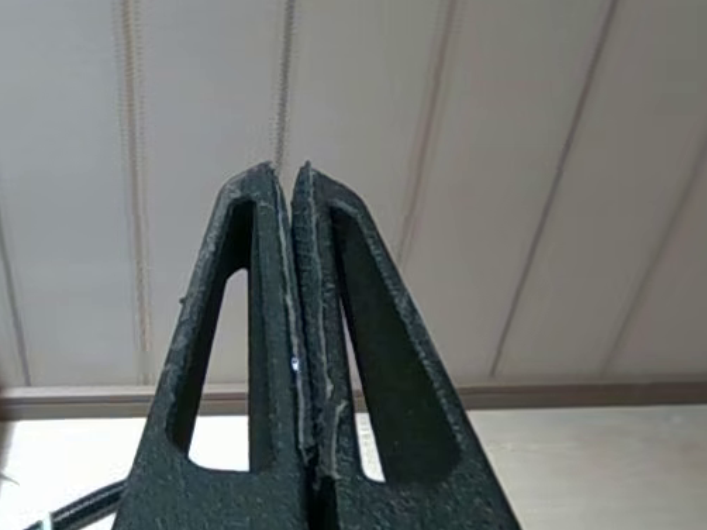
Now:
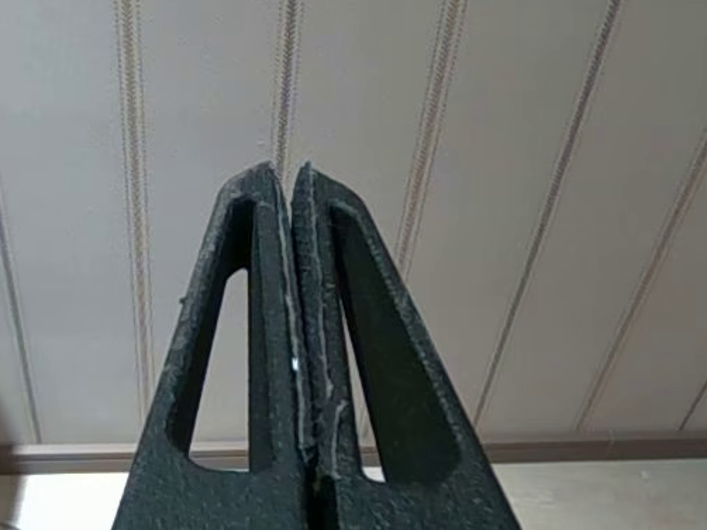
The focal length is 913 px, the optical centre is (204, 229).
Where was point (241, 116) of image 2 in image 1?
[247, 0]
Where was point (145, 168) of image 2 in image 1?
[143, 63]
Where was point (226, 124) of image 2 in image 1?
[230, 10]
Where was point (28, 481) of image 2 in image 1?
[17, 427]
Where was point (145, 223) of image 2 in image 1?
[142, 129]
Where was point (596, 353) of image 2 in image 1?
[626, 283]
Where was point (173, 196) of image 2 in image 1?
[173, 97]
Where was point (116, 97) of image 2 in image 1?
out of view
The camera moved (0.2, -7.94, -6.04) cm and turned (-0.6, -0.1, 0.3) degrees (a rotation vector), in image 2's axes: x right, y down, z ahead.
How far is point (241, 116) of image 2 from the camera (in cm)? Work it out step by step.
In image 1: (247, 0)
Lens distortion: small
With the camera's turn undone = (247, 0) rotated by (0.6, 0.1, -0.3) degrees = (247, -10)
Shift in y = -10 - 116 = -126 px
Pixels from centre = -10 - 229 = -239 px
Depth = (focal length × move down - pixels from centre × move ahead) / shift = (913 × (-7.94) - (-239) × (-6.04)) / (-126) = (-7249.22 - 1443.56) / (-126) = -8692.78 / (-126) = 69.0 cm
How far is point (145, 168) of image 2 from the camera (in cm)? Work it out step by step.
In image 1: (143, 63)
Lens distortion: small
With the camera's turn undone = (143, 63) rotated by (0.6, 0.1, -0.3) degrees = (144, 53)
Shift in y = 53 - 168 = -115 px
Pixels from centre = 53 - 229 = -176 px
Depth = (focal length × move down - pixels from centre × move ahead) / shift = (913 × (-7.94) - (-176) × (-6.04)) / (-115) = (-7249.22 - 1063.04) / (-115) = -8312.26 / (-115) = 72.3 cm
